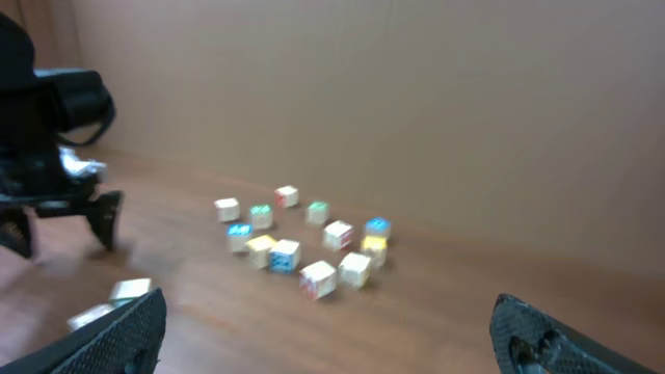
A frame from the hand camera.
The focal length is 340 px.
Which way is the cream cube located at (338, 232) from the gripper, left or right? Answer: I'd say right.
side-to-side offset of the blue-edged cube located at (239, 233) from fingertips
Answer in m. Answer: Should be 0.13 meters left.
Does the numeral cube located at (317, 274) lie on the left-hand or right-hand side of the gripper? Answer: Left, that's it.
How far past the fingertips, in the pointing direction, is the blue-edged cube located at (239, 233) (m)? Answer: 0.34 meters along the approach axis.
How far ahead of the fingertips, along the gripper's axis, is the numeral cube located at (317, 274) (m)? Answer: Estimated 0.25 meters.
